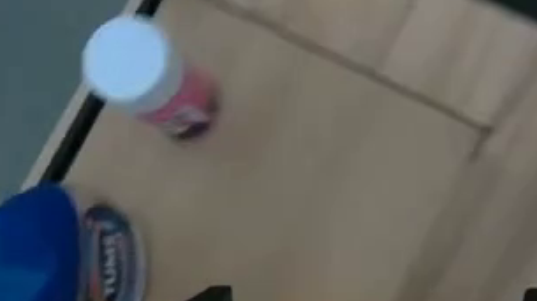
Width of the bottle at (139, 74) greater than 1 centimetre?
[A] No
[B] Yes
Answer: [B] Yes
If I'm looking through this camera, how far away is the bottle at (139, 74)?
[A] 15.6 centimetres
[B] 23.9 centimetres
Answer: [B] 23.9 centimetres
